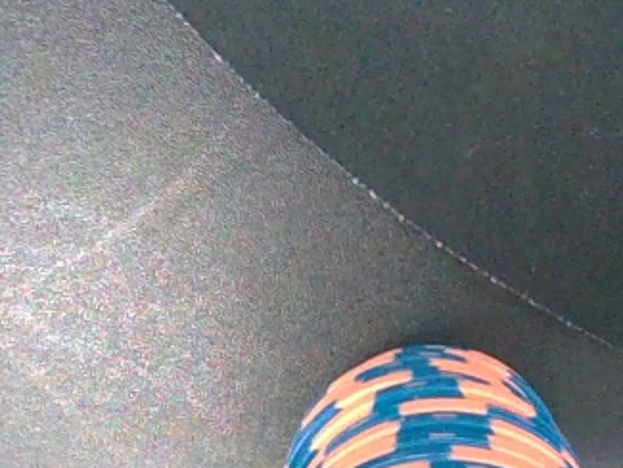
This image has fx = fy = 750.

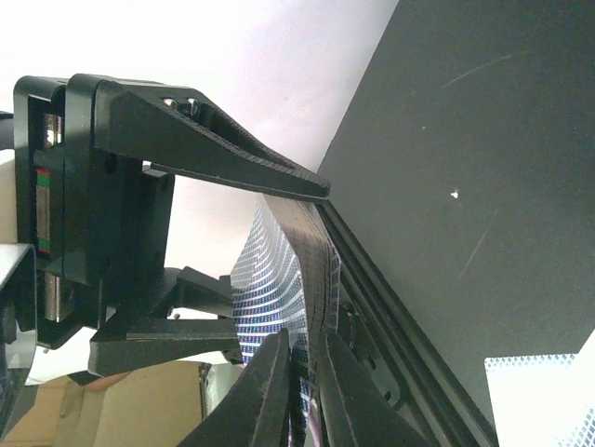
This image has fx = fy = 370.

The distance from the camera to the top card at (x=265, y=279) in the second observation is 12.8 cm.
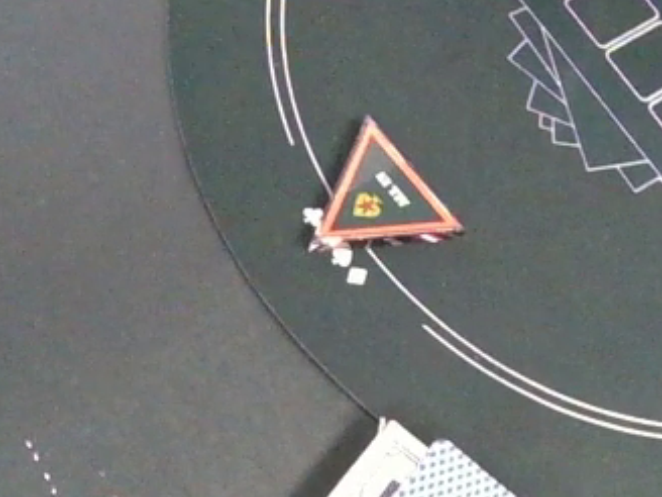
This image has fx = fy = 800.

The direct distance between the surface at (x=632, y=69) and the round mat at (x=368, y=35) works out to 13.8 cm.
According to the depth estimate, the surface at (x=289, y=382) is 32.4 cm from the camera.
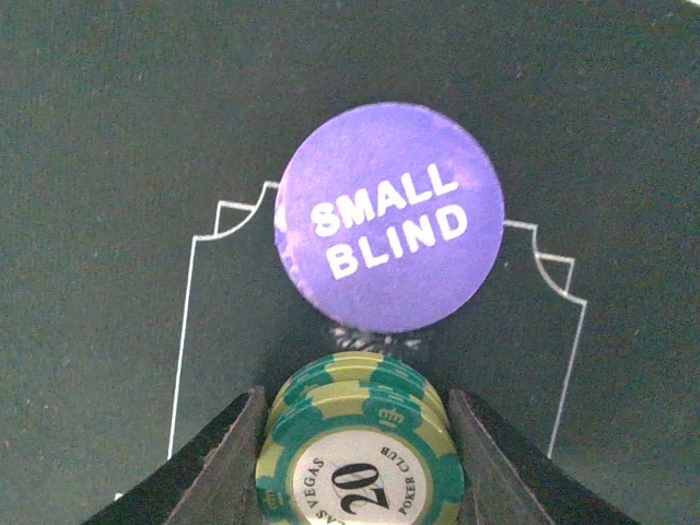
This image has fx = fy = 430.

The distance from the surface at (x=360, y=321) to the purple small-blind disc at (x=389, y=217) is 2.3 cm.
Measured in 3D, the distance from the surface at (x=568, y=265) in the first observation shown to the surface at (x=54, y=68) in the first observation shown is 7.8 cm.
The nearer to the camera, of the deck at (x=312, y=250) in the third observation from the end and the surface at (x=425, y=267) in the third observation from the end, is the deck at (x=312, y=250) in the third observation from the end.
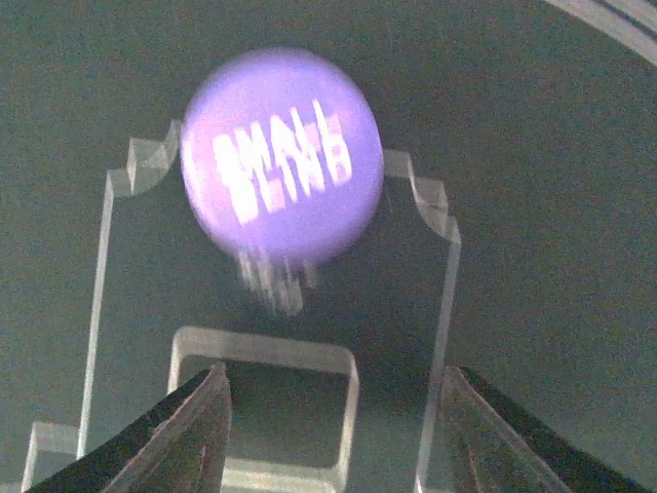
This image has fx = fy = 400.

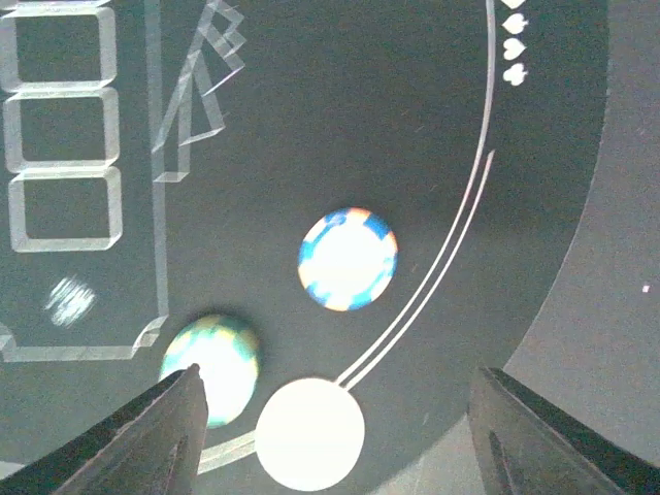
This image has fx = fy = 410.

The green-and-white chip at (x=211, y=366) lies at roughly 16.7 cm from the camera.
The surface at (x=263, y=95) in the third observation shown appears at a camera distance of 37.3 cm.
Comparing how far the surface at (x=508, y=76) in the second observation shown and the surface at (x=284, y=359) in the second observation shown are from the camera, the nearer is the surface at (x=284, y=359) in the second observation shown.
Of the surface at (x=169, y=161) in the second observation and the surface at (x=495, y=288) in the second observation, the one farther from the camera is the surface at (x=495, y=288) in the second observation.
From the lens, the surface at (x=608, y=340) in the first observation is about 10.6 cm away.
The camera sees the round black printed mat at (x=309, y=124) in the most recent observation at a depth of 17.8 cm.
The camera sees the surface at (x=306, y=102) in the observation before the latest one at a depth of 9.3 cm.
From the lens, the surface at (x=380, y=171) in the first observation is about 10.7 cm away.
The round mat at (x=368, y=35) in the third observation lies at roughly 39.3 cm from the camera.
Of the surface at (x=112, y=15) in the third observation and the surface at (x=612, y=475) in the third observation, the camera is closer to the surface at (x=612, y=475) in the third observation.
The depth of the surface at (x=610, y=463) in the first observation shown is 11.1 cm.
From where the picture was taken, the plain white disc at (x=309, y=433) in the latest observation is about 18.1 cm away.
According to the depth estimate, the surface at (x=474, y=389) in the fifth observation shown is 7.6 cm from the camera.
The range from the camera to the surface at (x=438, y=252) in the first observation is 10.9 cm.
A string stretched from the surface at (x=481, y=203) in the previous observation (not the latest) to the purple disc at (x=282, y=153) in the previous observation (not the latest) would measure 5.0 cm.
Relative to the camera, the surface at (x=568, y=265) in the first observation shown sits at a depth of 10.5 cm.
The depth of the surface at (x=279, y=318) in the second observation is 11.4 cm.
